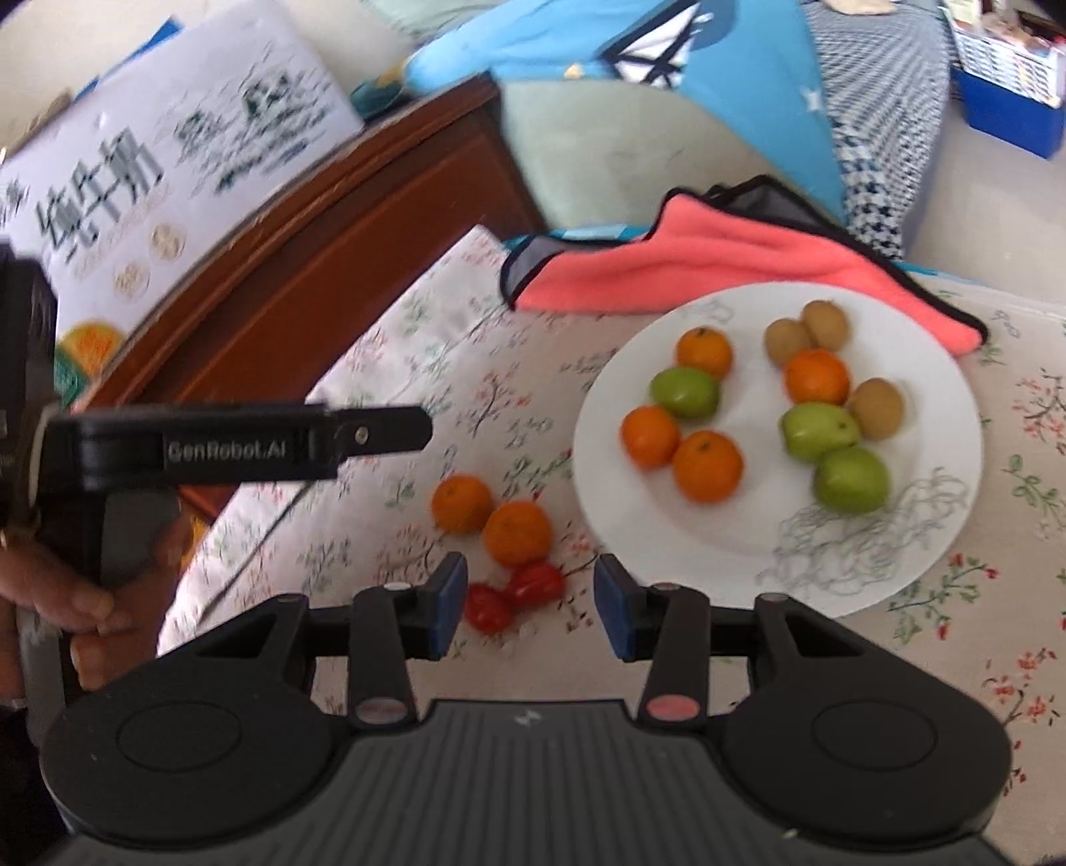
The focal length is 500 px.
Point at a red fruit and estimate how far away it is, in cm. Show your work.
Position in the image: (486, 609)
Edge pixels: (484, 634), (493, 587)
Span in the image = √((493 − 484)² + (634 − 587)²) = 48 px
Actual span ≈ 2.2 cm
Distance = focal length × actual span ÷ span in the image = 500 × 2.2 ÷ 48 = 22.9 cm
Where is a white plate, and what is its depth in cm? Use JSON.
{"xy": [767, 539], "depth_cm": 18.5}
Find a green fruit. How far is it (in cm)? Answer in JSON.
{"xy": [812, 428], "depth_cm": 18.2}
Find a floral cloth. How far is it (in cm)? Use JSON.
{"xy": [501, 380], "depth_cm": 33.8}
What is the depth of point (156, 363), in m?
0.29
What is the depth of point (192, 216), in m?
0.30
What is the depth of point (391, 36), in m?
0.55
